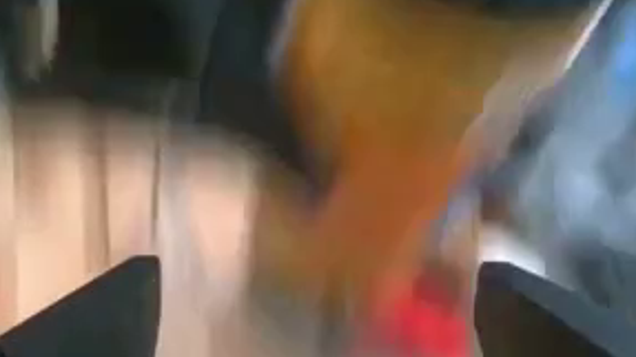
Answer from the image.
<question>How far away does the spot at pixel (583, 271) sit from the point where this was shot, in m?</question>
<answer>2.794 meters</answer>
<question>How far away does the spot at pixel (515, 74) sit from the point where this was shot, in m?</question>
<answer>0.108 meters</answer>
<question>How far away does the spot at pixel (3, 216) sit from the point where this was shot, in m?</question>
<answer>0.428 meters</answer>
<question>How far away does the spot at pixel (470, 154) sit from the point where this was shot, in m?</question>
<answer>0.121 meters</answer>
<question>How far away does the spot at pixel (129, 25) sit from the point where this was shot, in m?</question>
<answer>0.154 meters</answer>
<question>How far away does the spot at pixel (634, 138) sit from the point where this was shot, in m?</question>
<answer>3.191 meters</answer>
